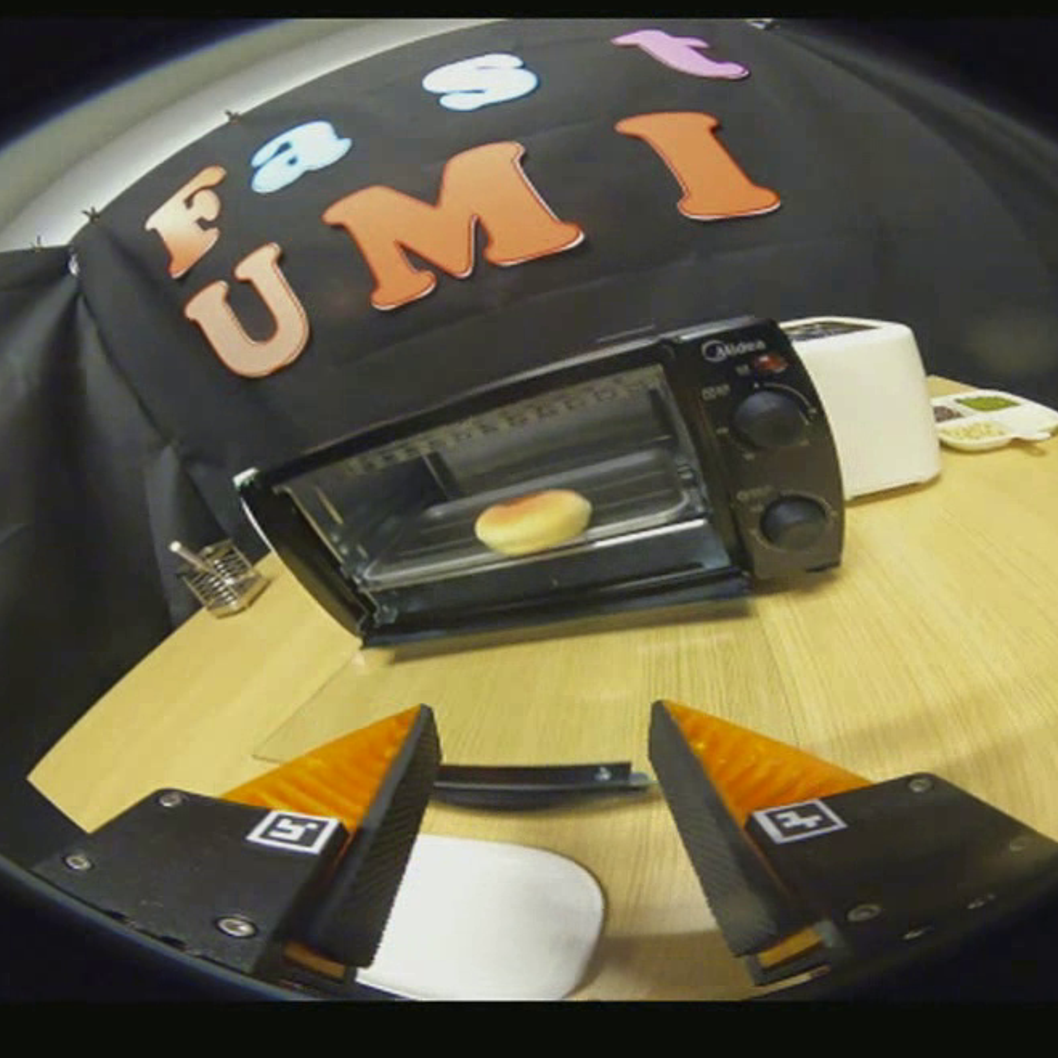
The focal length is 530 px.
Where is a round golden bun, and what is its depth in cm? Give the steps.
Location: (533, 520)
Opposite edges: (477, 538), (591, 509)
Span in the image = √((591 - 477)² + (538 - 509)²) = 118 px
True span ≈ 7.3 cm
Distance from the camera = focal length × true span / span in the image = 530 × 7.3 / 118 = 32.8 cm
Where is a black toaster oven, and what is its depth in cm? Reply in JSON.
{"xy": [765, 447], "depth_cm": 21.8}
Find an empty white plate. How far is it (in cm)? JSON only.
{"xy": [492, 915], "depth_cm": 15.1}
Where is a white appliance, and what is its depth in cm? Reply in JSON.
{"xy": [880, 400], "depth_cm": 27.0}
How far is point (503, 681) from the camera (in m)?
0.306
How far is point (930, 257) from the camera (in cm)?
55.6
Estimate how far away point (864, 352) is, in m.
0.256
